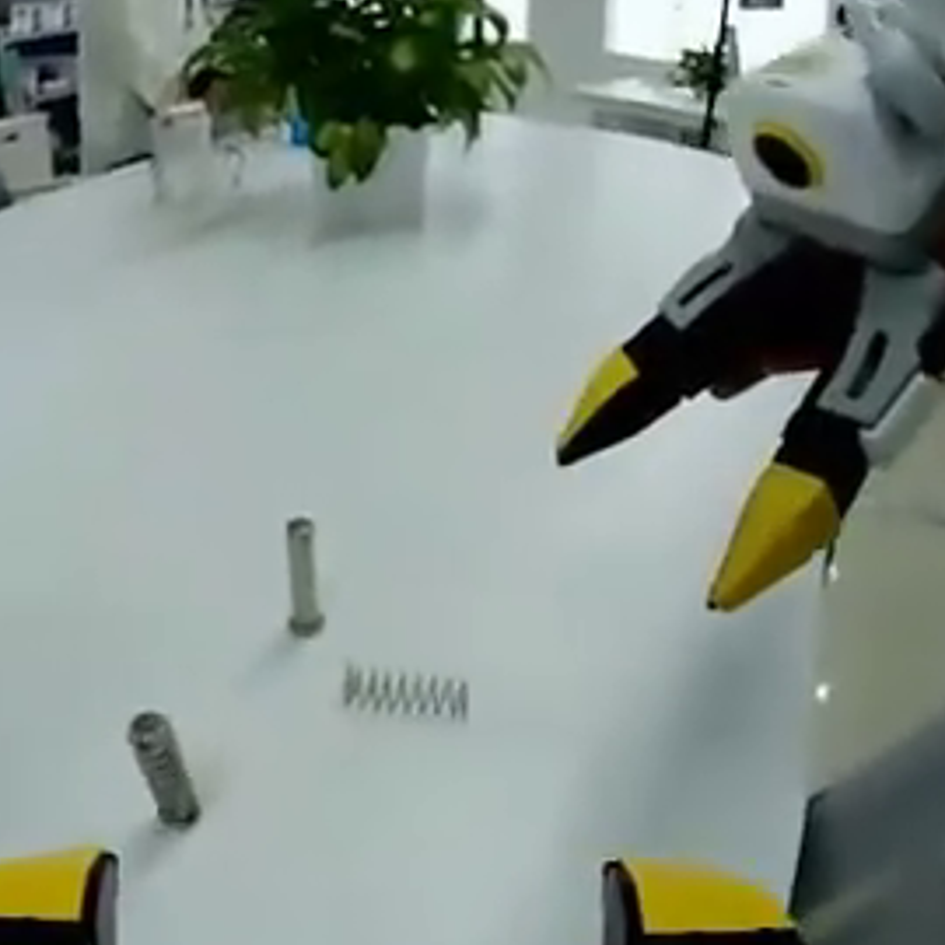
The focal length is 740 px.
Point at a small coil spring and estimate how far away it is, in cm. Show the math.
Pixel: (372, 687)
Endpoints: (343, 685), (468, 702)
Size in pixels = √((468 − 343)² + (702 − 685)²) = 126 px
Real size ≈ 5.3 cm
Distance from the camera = focal length × real size ÷ size in pixels = 740 × 5.3 ÷ 126 = 31.1 cm
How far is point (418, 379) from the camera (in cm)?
52.3
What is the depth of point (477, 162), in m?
1.19
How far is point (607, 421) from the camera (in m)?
0.27
